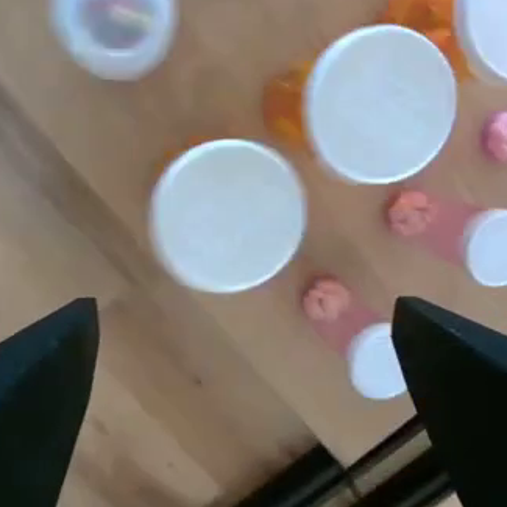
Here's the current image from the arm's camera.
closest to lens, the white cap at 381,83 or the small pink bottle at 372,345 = white cap
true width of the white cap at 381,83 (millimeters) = 45
